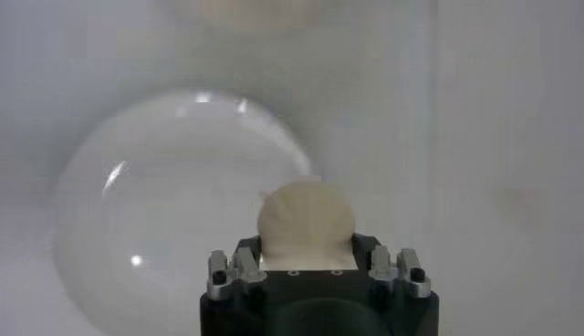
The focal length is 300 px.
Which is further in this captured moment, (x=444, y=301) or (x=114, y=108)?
(x=444, y=301)

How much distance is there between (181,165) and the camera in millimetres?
382

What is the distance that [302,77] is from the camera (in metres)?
0.448

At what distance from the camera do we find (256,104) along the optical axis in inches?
16.65

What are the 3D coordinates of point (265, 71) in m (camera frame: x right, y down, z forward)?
(-0.043, -0.141, 0.428)

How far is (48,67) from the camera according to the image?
33.9 centimetres

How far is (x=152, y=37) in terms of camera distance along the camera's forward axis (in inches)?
14.85

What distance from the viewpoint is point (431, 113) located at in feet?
1.626

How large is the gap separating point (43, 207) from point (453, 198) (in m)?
0.553

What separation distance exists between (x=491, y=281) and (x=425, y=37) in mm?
380

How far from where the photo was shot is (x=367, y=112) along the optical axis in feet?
1.592

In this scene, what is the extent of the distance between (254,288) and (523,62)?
0.451m

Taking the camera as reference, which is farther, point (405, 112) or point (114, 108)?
point (405, 112)

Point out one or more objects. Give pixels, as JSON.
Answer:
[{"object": "bun", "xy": [304, 222]}]

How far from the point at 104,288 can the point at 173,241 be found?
3.57 inches

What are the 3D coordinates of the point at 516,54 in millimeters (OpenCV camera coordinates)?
(295, -157, 401)

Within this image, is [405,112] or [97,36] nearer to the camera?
[97,36]

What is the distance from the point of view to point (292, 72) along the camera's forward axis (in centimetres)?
44.2
